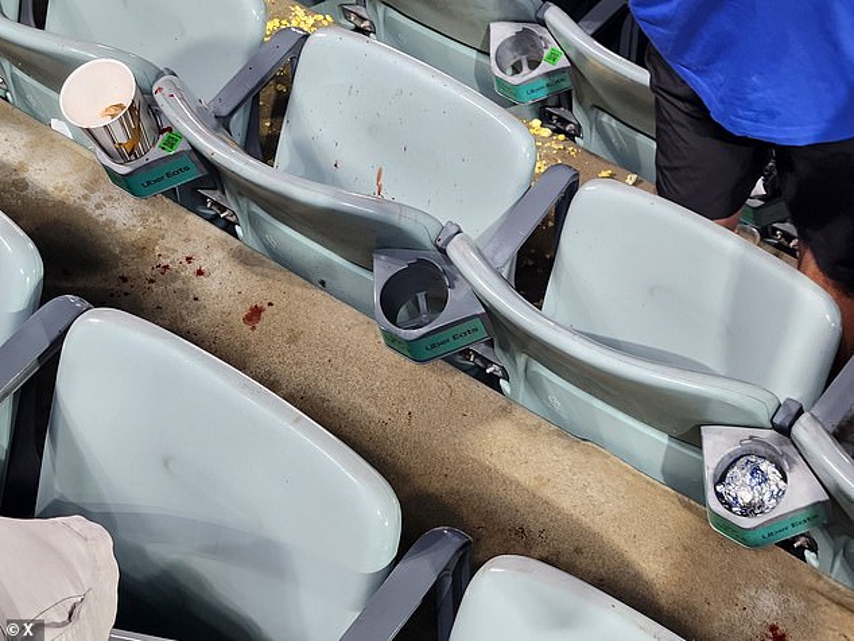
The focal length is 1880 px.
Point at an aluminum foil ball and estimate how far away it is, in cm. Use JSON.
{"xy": [750, 486], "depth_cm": 202.6}
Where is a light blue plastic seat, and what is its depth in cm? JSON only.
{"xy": [658, 331], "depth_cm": 221.0}
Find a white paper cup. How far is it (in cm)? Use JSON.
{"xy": [109, 109], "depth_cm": 243.7}
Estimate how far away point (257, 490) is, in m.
1.97
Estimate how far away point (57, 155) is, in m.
2.81
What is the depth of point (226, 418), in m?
1.98
